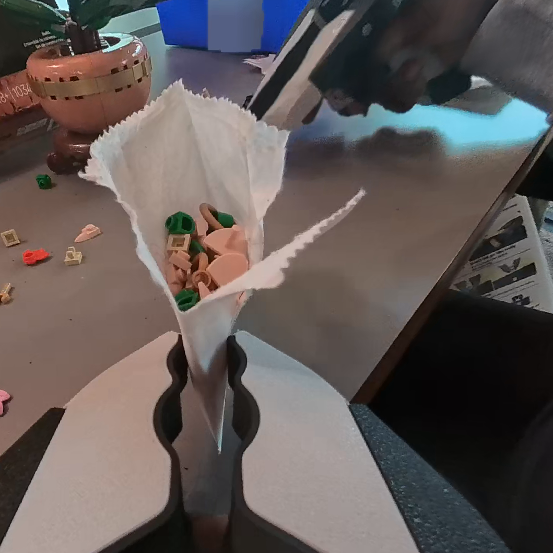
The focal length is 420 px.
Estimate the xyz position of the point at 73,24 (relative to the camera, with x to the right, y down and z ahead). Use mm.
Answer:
(-129, -149, 281)

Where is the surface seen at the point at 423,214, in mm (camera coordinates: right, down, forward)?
(78, -28, 264)

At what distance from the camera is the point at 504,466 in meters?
0.262

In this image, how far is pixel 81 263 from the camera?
22.7 centimetres

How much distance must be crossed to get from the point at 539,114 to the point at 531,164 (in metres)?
0.069

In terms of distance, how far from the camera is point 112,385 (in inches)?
3.68

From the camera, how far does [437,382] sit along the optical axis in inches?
12.55

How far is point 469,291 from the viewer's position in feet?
2.658

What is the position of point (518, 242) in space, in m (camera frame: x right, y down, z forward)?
(0.372, -0.034, 0.770)

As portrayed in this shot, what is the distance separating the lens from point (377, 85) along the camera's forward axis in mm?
331

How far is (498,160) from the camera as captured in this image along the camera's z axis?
0.315 metres

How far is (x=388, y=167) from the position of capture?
31.3cm

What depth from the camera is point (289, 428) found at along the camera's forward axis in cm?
8.5
